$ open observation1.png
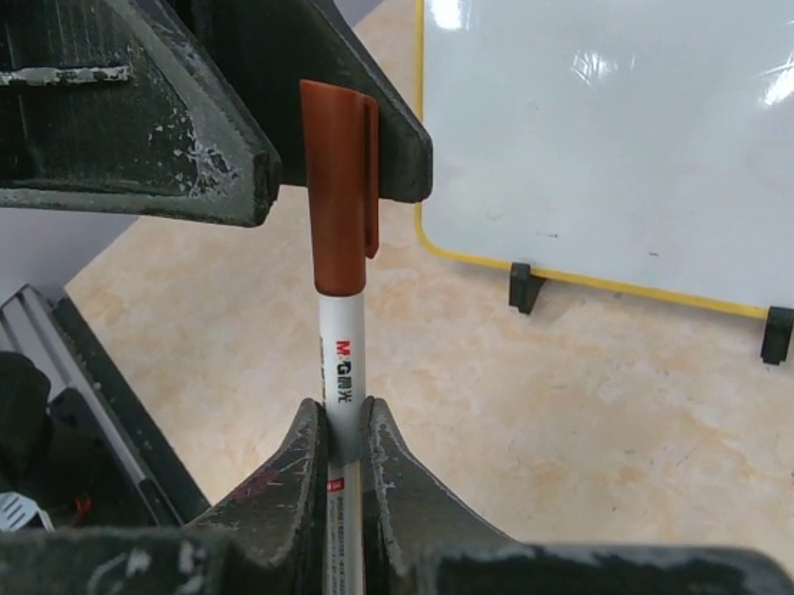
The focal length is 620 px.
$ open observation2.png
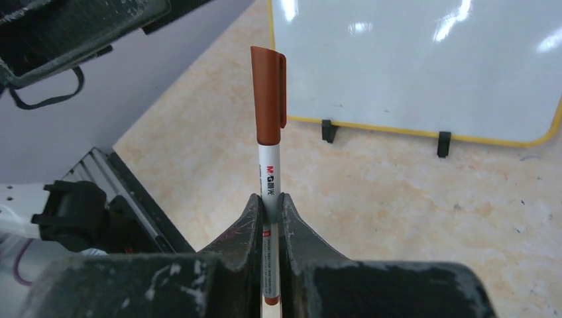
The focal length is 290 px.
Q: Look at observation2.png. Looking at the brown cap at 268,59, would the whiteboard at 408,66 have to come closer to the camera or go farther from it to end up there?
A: closer
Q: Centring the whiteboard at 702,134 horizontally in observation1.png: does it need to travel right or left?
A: left
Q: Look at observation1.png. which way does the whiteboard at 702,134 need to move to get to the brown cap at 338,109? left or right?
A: left
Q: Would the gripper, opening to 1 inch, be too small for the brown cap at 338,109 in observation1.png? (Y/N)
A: N
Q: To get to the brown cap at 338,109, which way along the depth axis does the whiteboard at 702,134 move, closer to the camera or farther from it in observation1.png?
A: closer
